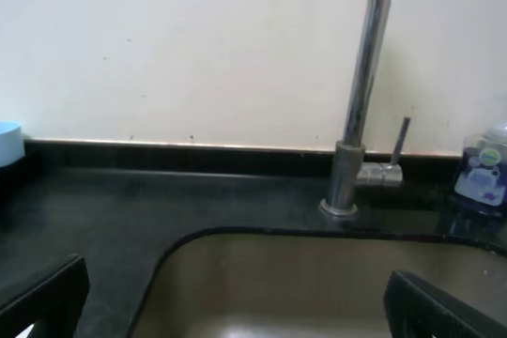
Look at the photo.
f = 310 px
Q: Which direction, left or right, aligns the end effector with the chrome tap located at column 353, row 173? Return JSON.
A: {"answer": "right"}
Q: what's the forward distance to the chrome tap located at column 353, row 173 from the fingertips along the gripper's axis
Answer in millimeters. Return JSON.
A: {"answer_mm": 280}
